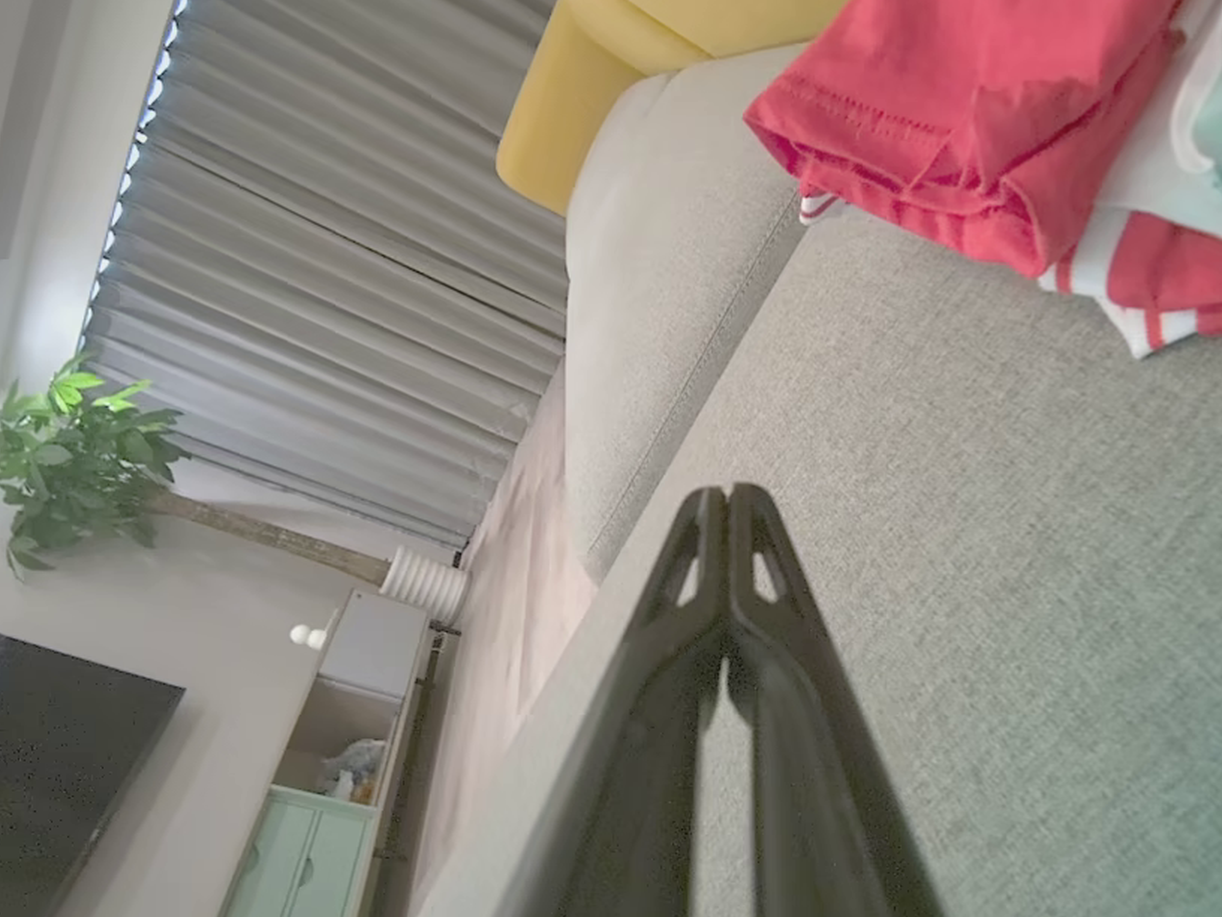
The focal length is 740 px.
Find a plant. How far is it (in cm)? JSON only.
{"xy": [68, 459], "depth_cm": 268.3}
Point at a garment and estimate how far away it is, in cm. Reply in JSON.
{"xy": [1078, 93], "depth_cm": 13.6}
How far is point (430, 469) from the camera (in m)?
3.936
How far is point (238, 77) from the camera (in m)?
3.074
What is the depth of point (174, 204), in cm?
323.1
